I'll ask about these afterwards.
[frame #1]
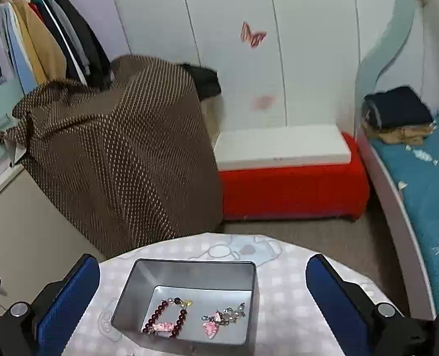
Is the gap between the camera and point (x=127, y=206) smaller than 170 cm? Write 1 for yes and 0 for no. 1
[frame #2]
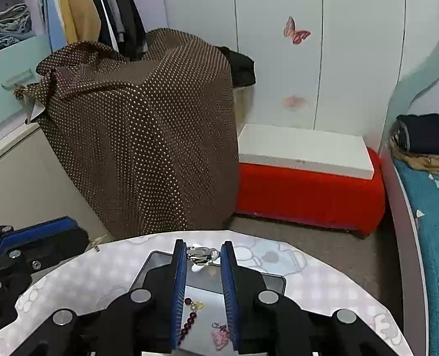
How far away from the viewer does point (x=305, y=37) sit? 98.5 cm
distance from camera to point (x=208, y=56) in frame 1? 115.4 cm
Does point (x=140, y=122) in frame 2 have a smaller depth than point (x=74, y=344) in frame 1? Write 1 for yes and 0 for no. 0
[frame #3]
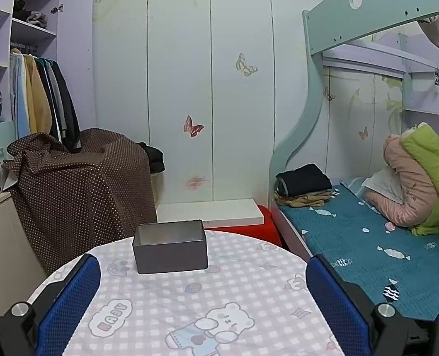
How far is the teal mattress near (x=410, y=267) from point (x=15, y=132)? 183.6 cm
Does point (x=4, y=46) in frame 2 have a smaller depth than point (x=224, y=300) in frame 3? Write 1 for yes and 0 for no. 0
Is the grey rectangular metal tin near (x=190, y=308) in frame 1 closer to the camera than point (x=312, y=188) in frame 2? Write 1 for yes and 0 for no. 1
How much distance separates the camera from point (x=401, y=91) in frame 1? 92.0 cm
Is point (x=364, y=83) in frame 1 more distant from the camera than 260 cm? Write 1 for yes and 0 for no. 0
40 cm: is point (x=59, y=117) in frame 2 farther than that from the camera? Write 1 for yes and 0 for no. 1
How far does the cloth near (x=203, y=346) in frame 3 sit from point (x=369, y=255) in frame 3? 90.9 cm
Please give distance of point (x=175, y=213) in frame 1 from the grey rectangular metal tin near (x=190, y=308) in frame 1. 48.0 cm
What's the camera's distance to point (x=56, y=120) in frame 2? 69.1 cm
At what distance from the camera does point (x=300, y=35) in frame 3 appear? 144.1 cm
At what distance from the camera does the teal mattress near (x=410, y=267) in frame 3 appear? 78.9 cm
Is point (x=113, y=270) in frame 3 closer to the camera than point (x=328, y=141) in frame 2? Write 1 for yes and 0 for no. 1
